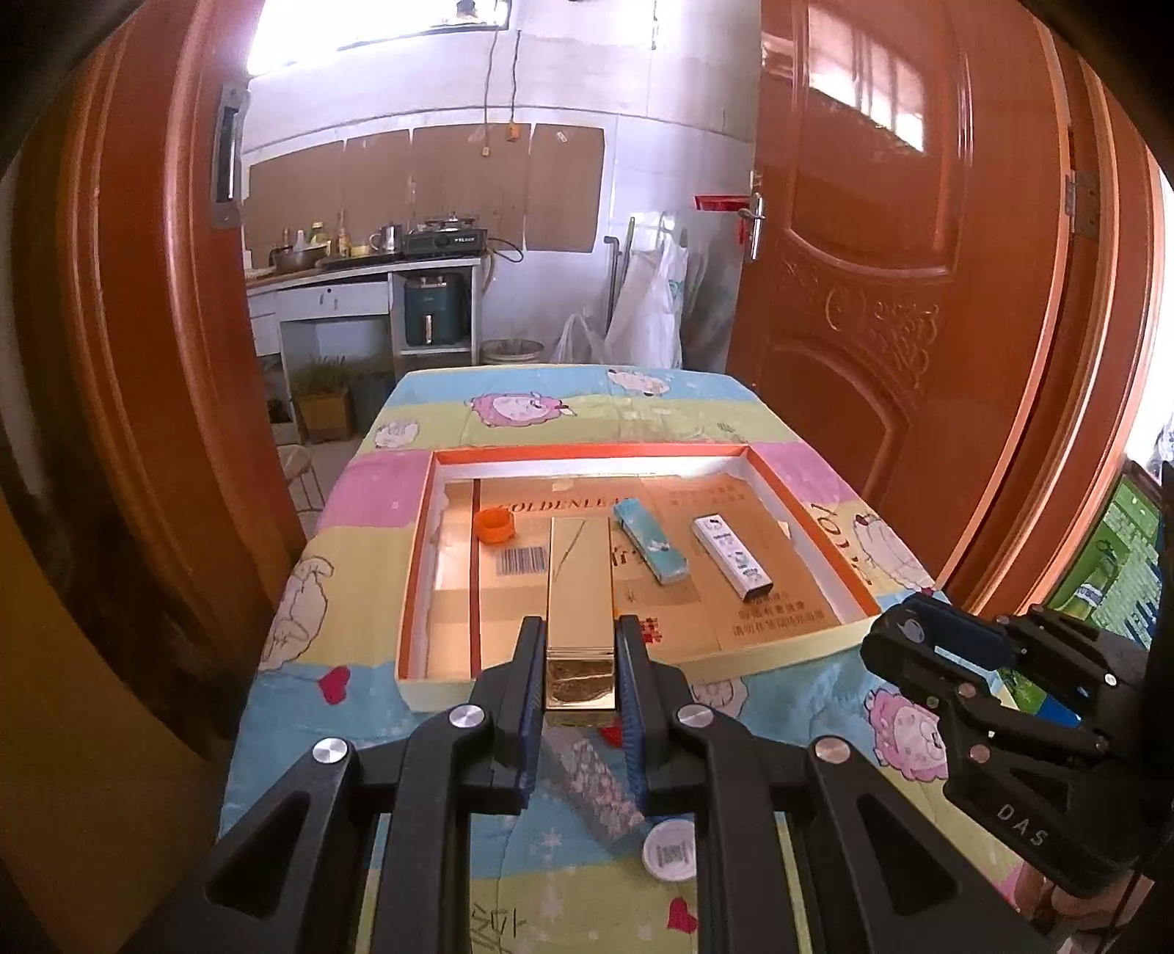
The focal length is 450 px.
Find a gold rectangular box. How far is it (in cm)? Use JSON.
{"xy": [580, 621], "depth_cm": 11.4}
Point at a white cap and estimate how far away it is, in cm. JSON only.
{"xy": [670, 846], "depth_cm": 15.8}
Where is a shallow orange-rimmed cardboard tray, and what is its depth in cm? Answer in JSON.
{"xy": [470, 594], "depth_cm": 28.4}
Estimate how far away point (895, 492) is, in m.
0.631
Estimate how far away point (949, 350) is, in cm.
47.1
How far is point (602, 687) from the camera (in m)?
0.104
